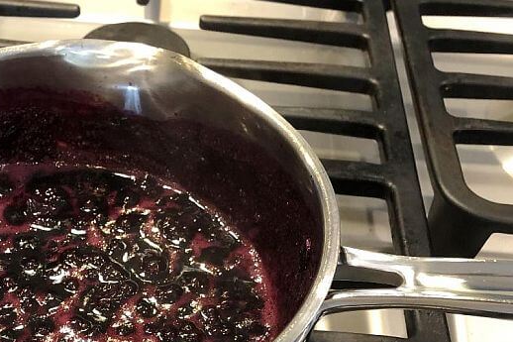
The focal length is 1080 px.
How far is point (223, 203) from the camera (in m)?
0.467
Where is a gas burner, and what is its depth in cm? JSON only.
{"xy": [143, 36], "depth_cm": 53.1}
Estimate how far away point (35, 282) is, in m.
0.436
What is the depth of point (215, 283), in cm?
44.1
